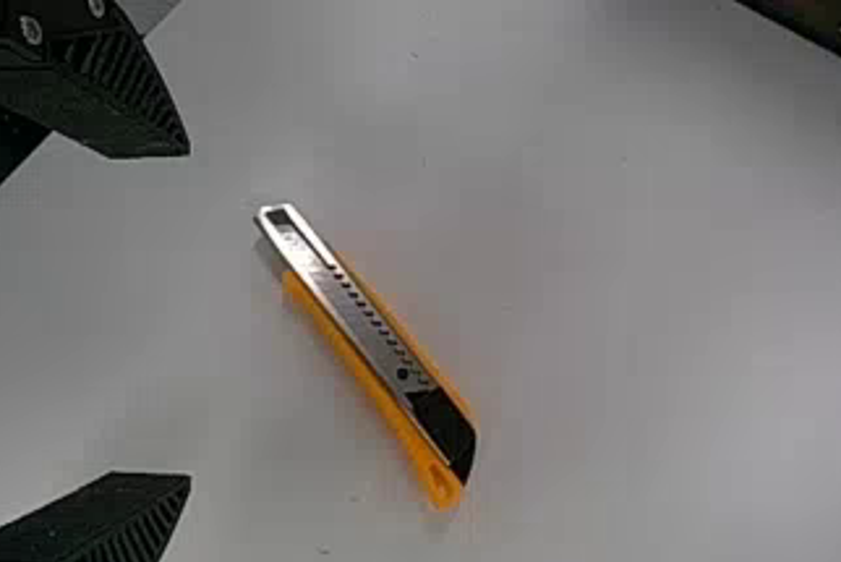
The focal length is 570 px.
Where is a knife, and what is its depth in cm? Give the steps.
Pixel: (374, 351)
Edge pixels: (275, 204), (466, 479)
Apparent size = √((466 - 275)² + (479 - 204)²) = 335 px
Real size ≈ 15.0 cm
Depth = focal length · real size / apparent size = 570 · 15.0 / 335 = 25.5 cm
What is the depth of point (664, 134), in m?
0.338
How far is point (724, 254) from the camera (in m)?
0.317
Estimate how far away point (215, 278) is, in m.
0.259
